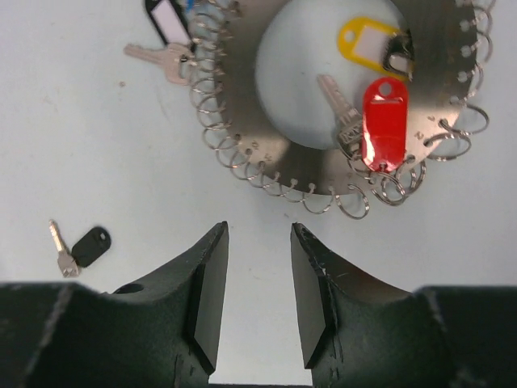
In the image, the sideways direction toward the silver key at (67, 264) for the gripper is left.
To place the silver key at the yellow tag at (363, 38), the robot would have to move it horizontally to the right in the image.
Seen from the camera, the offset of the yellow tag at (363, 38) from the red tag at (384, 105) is 0.8 cm left, 3.8 cm up and 0.7 cm forward.
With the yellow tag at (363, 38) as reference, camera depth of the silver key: farther.
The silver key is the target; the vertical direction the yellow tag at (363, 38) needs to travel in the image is down.
